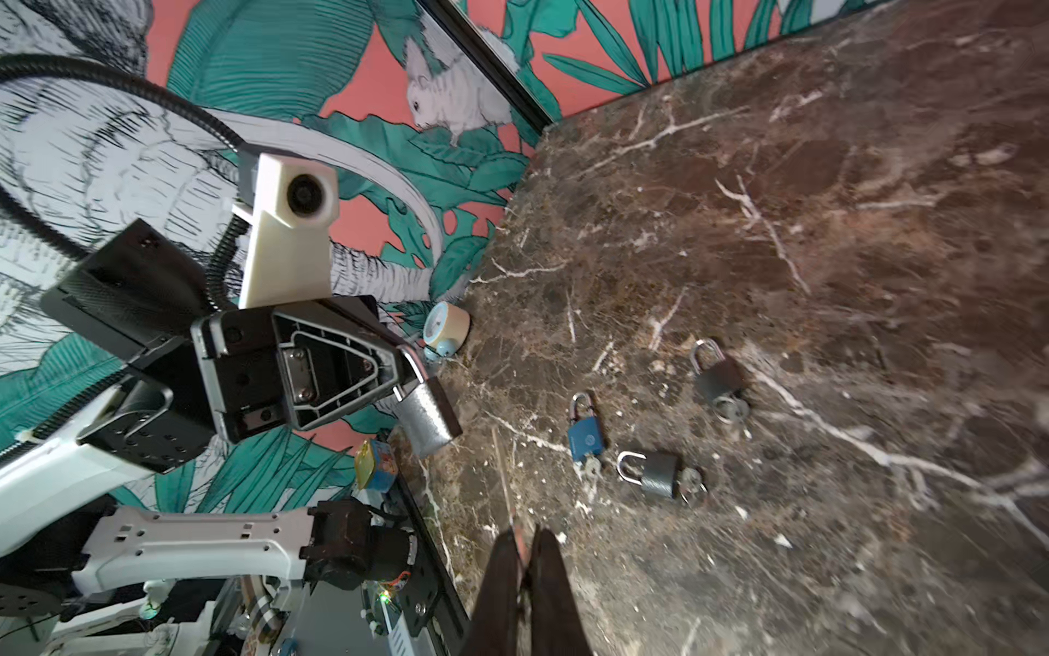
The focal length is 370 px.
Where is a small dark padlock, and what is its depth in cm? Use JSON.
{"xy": [719, 381], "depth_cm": 30.6}
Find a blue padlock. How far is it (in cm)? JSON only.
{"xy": [584, 431], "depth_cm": 38.4}
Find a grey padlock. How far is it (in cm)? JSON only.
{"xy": [424, 411], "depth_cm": 16.9}
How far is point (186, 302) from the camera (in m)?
0.228
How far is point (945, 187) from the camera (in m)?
0.257
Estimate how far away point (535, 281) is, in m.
0.586
